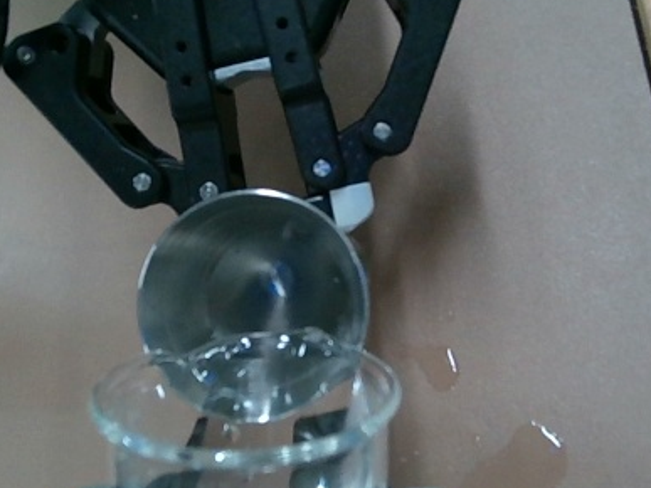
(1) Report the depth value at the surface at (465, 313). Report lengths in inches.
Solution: 9.8
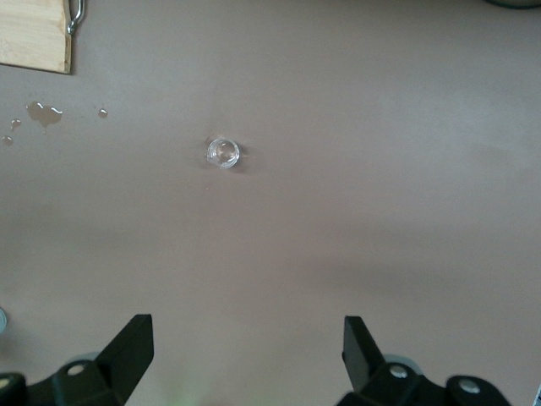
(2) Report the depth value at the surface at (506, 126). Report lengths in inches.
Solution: 22.8
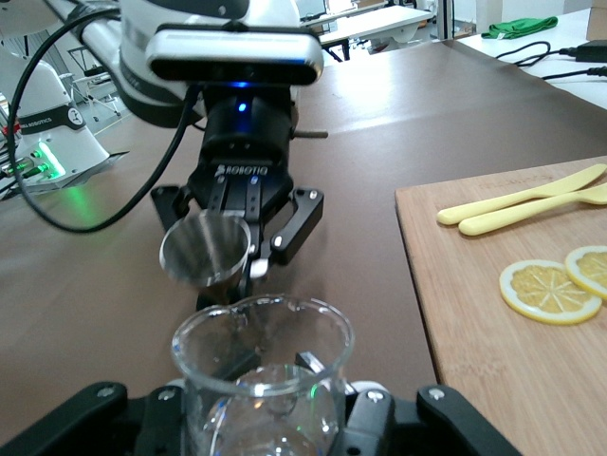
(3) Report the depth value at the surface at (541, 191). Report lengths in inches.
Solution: 13.3
